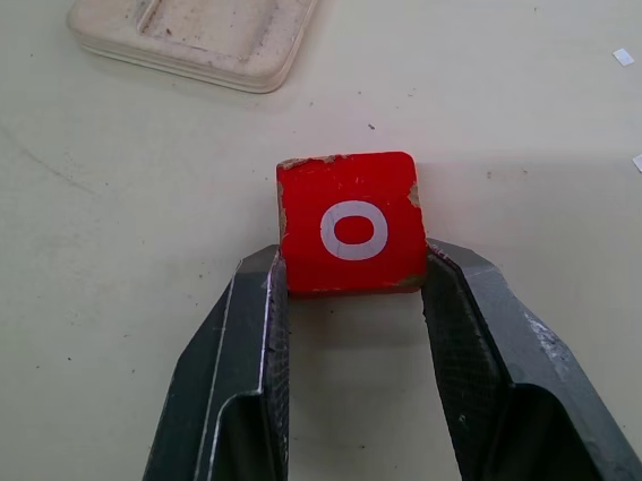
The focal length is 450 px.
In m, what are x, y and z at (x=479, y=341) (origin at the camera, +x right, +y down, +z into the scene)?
(0.023, 0.015, 0.067)

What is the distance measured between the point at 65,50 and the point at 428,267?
123 millimetres

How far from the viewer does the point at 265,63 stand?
0.398 feet

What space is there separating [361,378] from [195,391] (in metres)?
0.048

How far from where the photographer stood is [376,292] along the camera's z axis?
0.097 metres

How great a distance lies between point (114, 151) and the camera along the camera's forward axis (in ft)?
0.396

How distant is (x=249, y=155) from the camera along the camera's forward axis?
0.120 meters

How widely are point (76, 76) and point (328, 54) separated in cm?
7.5

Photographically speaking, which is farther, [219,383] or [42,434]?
[42,434]

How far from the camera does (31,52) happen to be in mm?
131

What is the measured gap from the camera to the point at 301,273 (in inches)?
3.68

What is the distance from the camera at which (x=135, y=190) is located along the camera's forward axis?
0.384ft

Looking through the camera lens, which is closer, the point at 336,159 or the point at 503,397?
the point at 503,397

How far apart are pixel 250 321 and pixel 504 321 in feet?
0.126

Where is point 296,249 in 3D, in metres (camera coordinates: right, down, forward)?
(-0.005, 0.002, 0.095)

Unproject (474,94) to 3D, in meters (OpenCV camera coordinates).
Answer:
(0.044, -0.041, 0.126)

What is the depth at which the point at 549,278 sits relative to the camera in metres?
0.108

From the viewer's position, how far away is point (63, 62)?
0.425 ft

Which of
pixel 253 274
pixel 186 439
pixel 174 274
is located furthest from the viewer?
pixel 174 274

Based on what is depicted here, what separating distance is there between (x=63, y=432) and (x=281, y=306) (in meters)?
0.061

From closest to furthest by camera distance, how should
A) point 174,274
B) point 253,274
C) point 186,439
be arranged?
1. point 186,439
2. point 253,274
3. point 174,274
